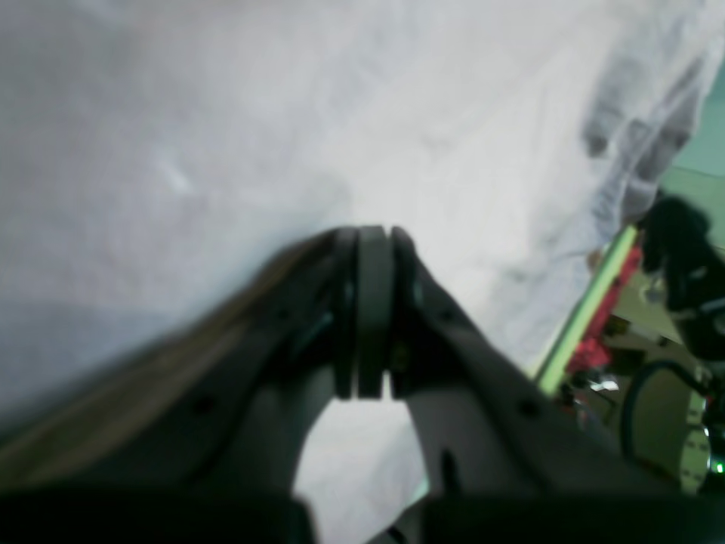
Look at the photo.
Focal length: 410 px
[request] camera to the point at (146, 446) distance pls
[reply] Roughly 5.6 centimetres.
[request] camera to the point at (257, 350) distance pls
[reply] Roughly 7.5 centimetres.
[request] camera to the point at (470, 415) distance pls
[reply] Roughly 7.0 centimetres.
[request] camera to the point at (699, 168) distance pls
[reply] Roughly 66.7 centimetres.
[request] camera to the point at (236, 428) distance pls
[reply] Roughly 6.0 centimetres.
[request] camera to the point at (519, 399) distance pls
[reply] Roughly 6.6 centimetres.
